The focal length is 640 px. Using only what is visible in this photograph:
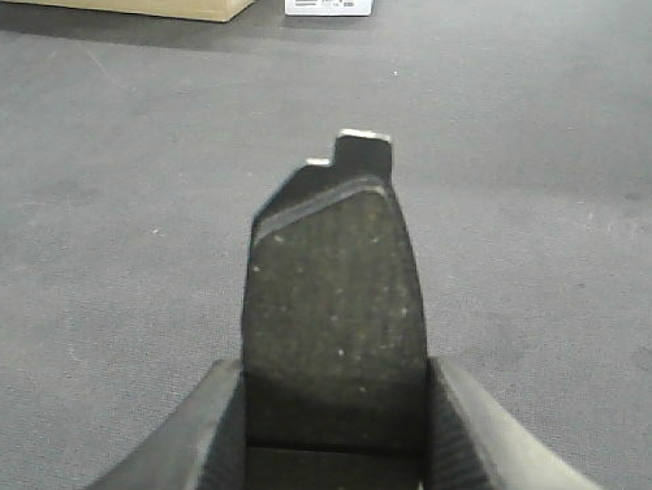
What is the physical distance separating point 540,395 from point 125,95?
0.633m

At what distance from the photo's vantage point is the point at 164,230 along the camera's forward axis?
1.952 feet

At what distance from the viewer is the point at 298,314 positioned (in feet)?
0.398

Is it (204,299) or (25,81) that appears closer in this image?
(204,299)

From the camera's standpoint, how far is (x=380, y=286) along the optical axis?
0.398 feet

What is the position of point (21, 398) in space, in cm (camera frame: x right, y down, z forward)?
(-20.8, 10.5, 44.6)

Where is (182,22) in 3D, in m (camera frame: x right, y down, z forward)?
(-0.228, -0.354, 1.033)

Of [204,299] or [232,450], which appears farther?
[204,299]

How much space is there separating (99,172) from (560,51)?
62.9 centimetres

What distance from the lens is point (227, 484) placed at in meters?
0.101

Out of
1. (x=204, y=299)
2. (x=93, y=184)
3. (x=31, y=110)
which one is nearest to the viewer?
(x=204, y=299)

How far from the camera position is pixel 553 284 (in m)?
0.516

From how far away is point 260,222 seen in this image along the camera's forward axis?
12.4 cm

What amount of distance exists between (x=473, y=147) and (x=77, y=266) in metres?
0.415

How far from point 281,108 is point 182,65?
0.202 meters

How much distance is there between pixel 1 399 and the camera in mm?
446

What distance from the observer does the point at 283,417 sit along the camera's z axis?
0.398 feet

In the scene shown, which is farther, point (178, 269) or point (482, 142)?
point (482, 142)

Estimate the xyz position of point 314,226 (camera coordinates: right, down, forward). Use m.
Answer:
(-0.002, -0.004, 0.123)

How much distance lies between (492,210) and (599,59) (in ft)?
1.322

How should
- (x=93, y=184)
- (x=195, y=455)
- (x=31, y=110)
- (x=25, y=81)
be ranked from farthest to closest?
(x=25, y=81), (x=31, y=110), (x=93, y=184), (x=195, y=455)

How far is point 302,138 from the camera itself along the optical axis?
0.724 m

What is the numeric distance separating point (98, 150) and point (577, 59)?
0.627m
